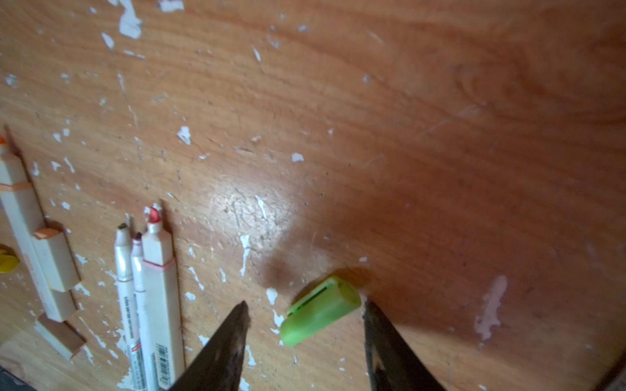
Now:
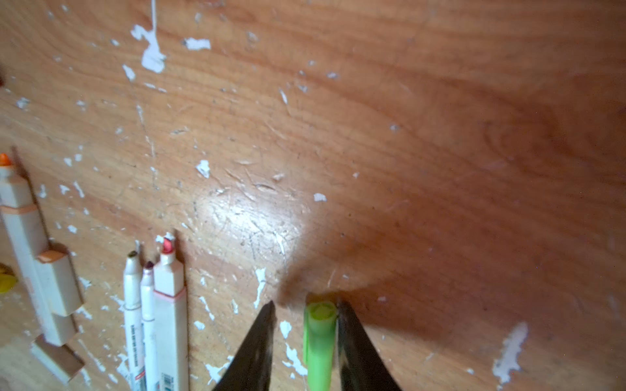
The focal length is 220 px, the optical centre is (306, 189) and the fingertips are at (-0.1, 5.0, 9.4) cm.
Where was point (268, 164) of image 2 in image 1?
[246, 126]
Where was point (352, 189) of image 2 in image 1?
[328, 147]
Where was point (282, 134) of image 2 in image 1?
[257, 94]
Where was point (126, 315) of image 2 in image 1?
[119, 288]
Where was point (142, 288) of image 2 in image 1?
[132, 259]
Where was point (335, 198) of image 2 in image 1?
[312, 157]
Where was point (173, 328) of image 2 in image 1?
[164, 297]
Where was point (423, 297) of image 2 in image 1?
[402, 255]
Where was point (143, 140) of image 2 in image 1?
[126, 110]
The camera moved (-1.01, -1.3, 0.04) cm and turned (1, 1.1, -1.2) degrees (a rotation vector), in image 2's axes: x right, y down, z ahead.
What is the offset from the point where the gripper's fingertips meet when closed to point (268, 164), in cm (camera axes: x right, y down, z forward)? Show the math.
In image 1: (246, 126)
Lens distortion: small
Corrected for the turn = (246, 126) rotated by (-1, -1.1, 1.2) degrees = (243, 129)
Disparity in y = 129 - 164 = -35 px
Pixels from centre = 129 - 189 = -60 px
Depth = (focal length * move down - pixels from centre * move ahead) / disparity = (220 * (-1.3) - (-60) * 0.04) / (-35) = (-286 - (-2.4)) / (-35) = -283.6 / (-35) = 8.1 cm
Right of the camera = (x - centre x) * depth / focal length = (268 - 306) * 8.1 / 220 = -1.4 cm
Down from the camera = (y - centre y) * depth / focal length = (164 - 189) * 8.1 / 220 = -0.9 cm
Offset = (right, down, depth) - fingertips = (-1.4, -0.9, 8.1) - (-0.1, 5.0, 9.4) = (-1.3, -5.9, -1.3) cm
Between the fingers? no
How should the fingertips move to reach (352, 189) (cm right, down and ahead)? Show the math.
In image 1: (328, 147)
Lens distortion: small
Corrected for the turn = (328, 147) rotated by (-1, -1.1, 1.2) degrees = (325, 151)
Disparity in y = 151 - 189 = -38 px
Pixels from centre = 151 - 189 = -38 px
Depth = (focal length * move down - pixels from centre * move ahead) / disparity = (220 * (-1.3) - (-38) * 0.04) / (-38) = (-286 - (-1.52)) / (-38) = -284.48 / (-38) = 7.5 cm
Right of the camera = (x - centre x) * depth / focal length = (352 - 306) * 7.5 / 220 = 1.6 cm
Down from the camera = (y - centre y) * depth / focal length = (189 - 189) * 7.5 / 220 = 0.0 cm
Offset = (right, down, depth) - fingertips = (1.6, 0.0, 7.5) - (-0.1, 5.0, 9.4) = (1.7, -5.0, -1.9) cm
Between the fingers? no
